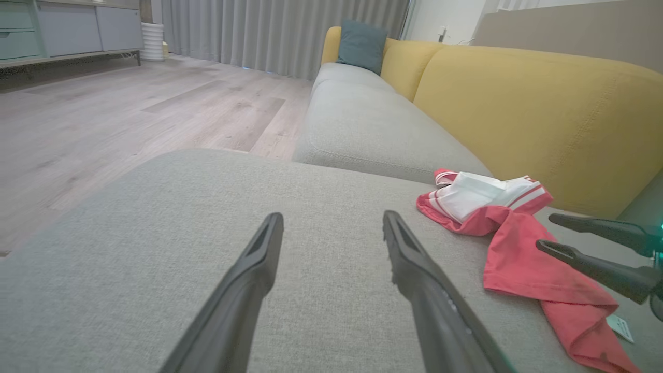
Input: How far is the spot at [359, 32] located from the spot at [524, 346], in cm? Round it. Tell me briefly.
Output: Straight-line distance, the spot at [359, 32] to the spot at [524, 346]: 280cm.
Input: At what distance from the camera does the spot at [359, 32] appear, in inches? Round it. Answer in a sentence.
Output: Measured from the camera, the spot at [359, 32] is 95in away.
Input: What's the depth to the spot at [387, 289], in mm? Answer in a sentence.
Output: The estimated depth of the spot at [387, 289] from the camera is 239mm.
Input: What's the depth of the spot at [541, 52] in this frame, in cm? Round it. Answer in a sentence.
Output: The depth of the spot at [541, 52] is 74cm.
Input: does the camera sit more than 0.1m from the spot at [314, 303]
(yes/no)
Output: yes
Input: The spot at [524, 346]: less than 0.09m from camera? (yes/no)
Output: no
